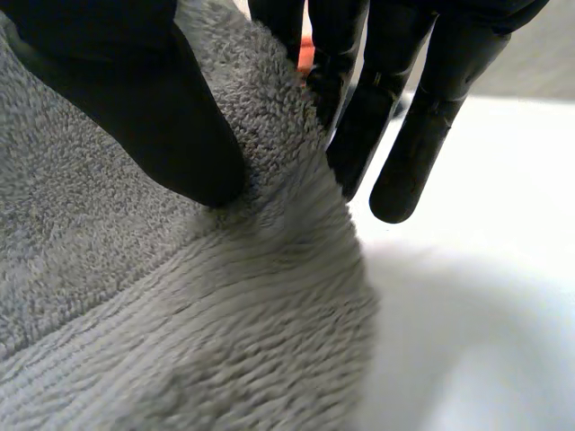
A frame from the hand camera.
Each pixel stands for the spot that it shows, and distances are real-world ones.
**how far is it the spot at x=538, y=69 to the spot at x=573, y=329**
21.2 inches.

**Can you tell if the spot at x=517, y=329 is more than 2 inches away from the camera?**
Yes.

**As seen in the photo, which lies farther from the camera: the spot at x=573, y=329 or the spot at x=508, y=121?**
The spot at x=508, y=121.

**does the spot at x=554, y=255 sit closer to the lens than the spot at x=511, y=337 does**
No.

